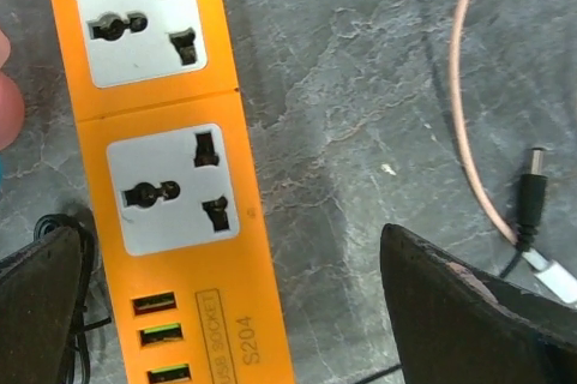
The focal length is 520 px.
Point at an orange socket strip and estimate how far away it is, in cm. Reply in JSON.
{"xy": [193, 293], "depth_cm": 15.1}
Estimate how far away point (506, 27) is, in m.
0.18
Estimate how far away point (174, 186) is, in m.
0.15
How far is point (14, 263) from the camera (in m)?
0.11
